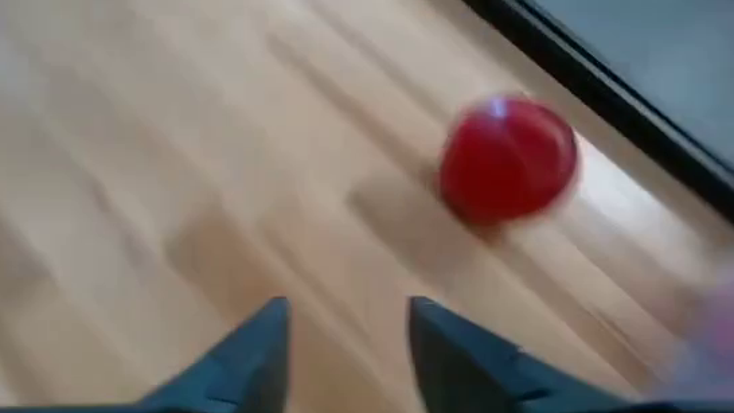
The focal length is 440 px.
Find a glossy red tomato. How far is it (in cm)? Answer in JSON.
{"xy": [510, 160], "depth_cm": 21.0}
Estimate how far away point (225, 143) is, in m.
0.25
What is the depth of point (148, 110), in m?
0.25
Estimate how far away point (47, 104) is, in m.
0.24
